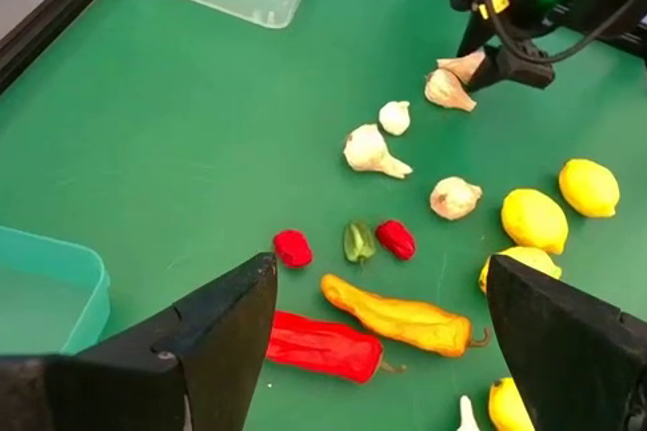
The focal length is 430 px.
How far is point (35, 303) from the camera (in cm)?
29.4
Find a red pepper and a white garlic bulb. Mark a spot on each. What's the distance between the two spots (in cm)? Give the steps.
Red pepper: at (320, 346), depth ≈ 30.5 cm
White garlic bulb: at (394, 118), depth ≈ 45.2 cm
Gap across the image ≈ 19.9 cm
Depth gap = 45.2 − 30.5 = 14.7 cm
Total distance = √(gap across the image² + depth gap²) = √(19.9² + 14.7²) = 24.7 cm
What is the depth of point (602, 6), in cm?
33.7
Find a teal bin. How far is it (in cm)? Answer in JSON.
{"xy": [12, 284], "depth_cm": 29.5}
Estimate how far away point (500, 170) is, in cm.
47.5
